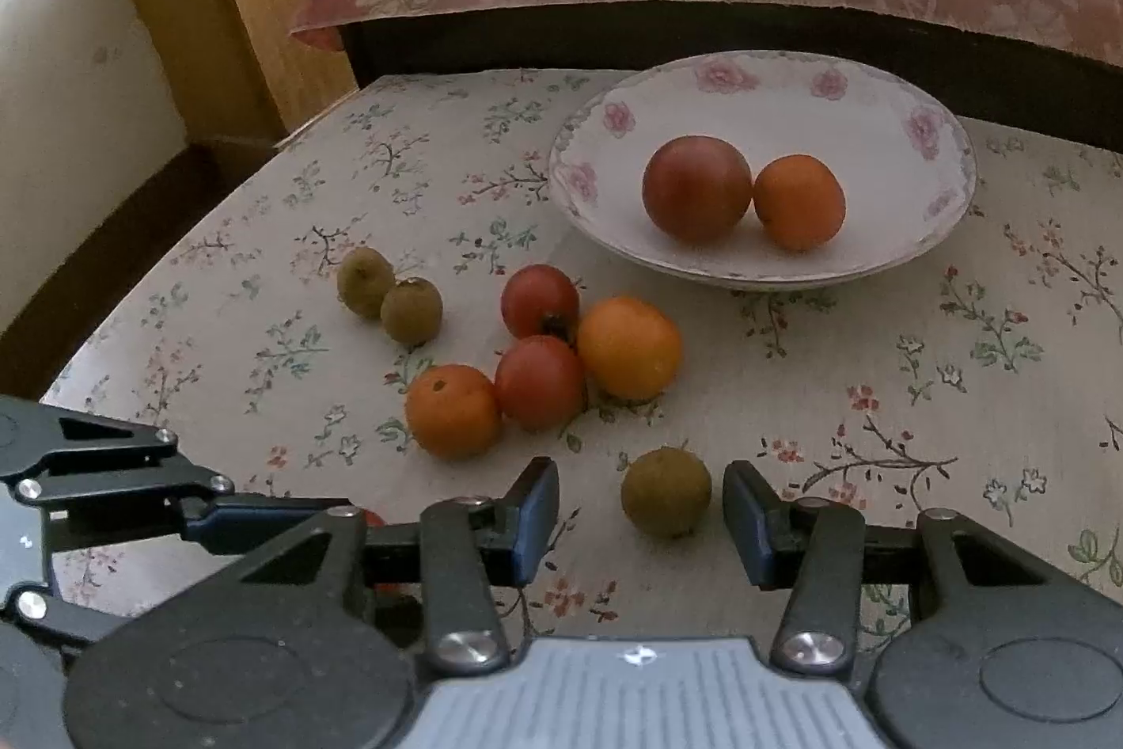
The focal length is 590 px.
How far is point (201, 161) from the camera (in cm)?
93.6
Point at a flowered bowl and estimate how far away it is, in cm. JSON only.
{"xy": [903, 163], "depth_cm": 23.9}
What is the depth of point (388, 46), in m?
0.42
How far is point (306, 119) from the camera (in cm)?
74.9
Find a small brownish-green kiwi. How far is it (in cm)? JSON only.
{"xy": [665, 492], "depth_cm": 15.0}
